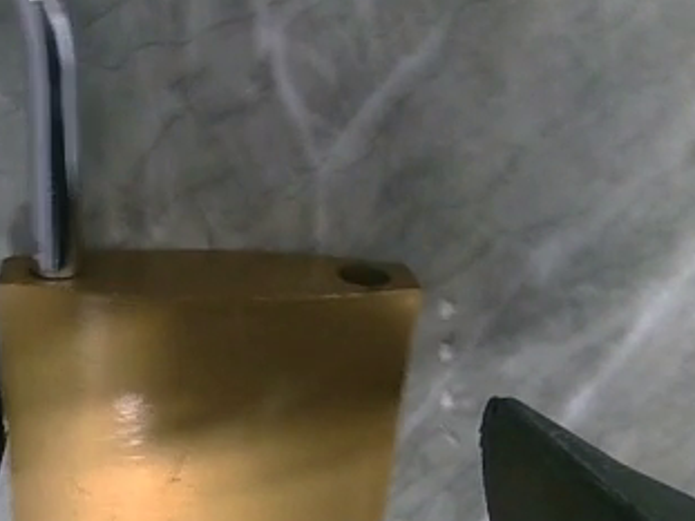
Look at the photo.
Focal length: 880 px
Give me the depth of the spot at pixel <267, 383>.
5.5 in
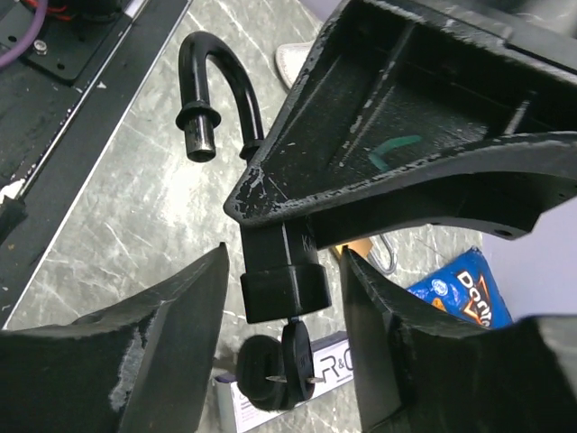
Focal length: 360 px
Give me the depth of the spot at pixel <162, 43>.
16.6 in
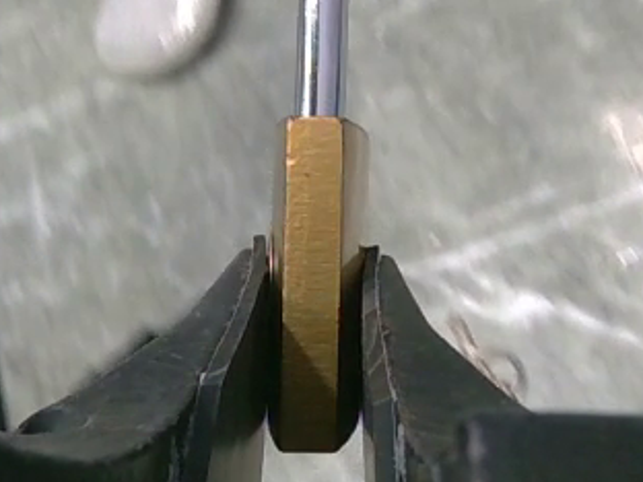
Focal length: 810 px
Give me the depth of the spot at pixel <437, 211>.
13.0 in
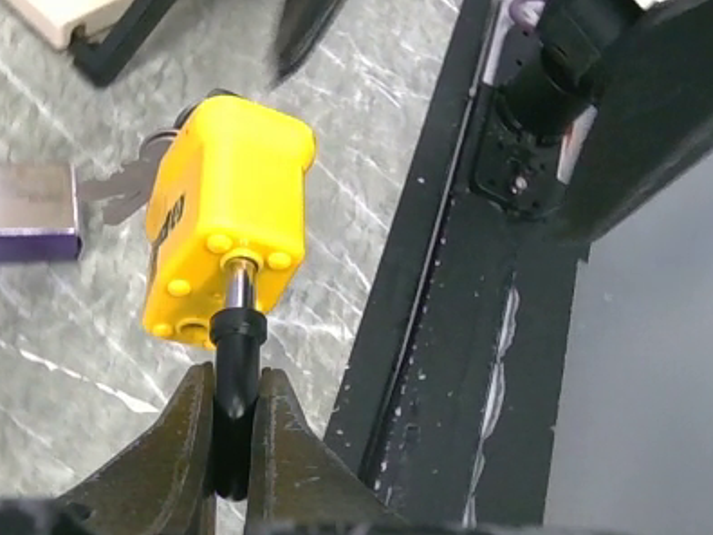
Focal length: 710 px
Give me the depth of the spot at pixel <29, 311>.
16.0 in
